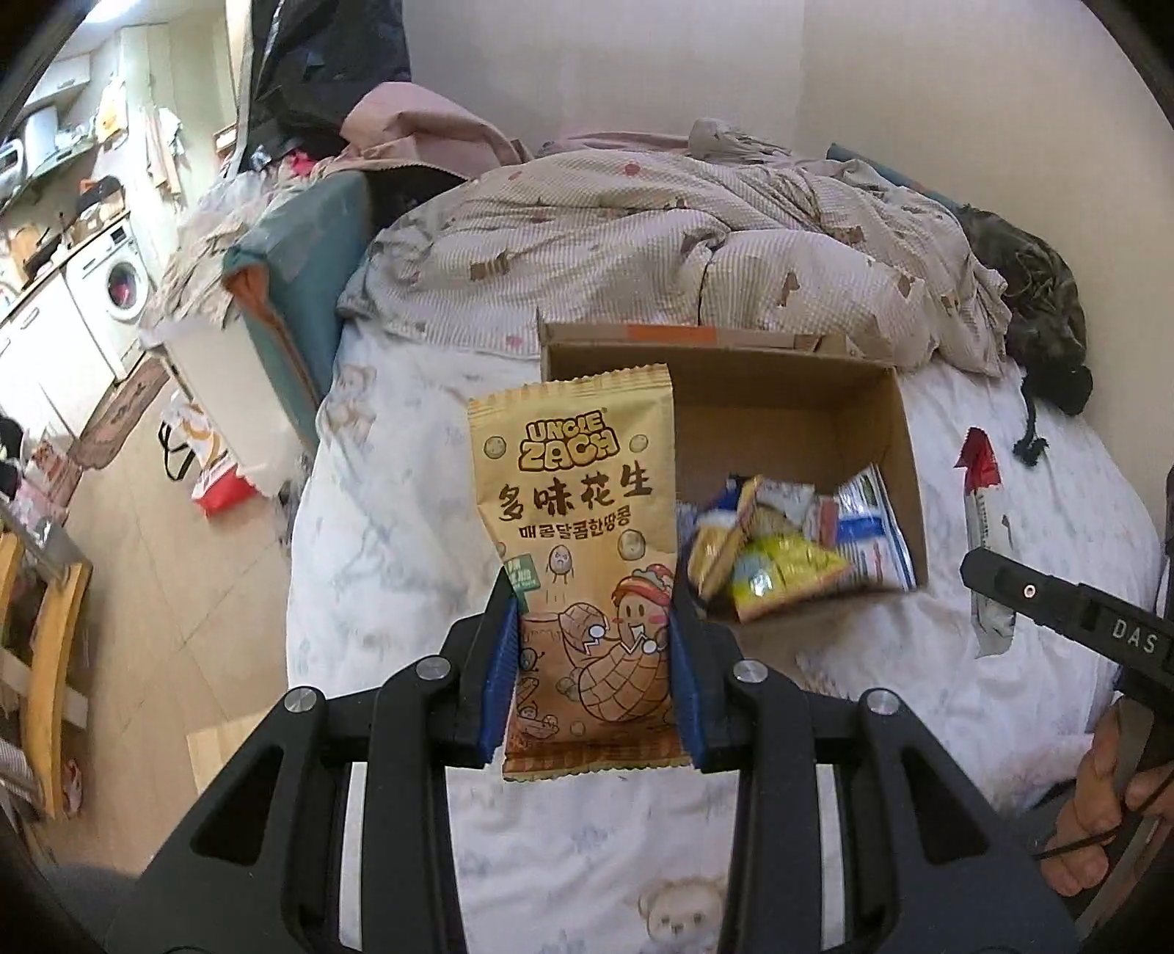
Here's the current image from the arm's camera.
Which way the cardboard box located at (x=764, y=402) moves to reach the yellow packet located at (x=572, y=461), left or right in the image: left.
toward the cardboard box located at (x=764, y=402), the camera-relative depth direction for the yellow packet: farther
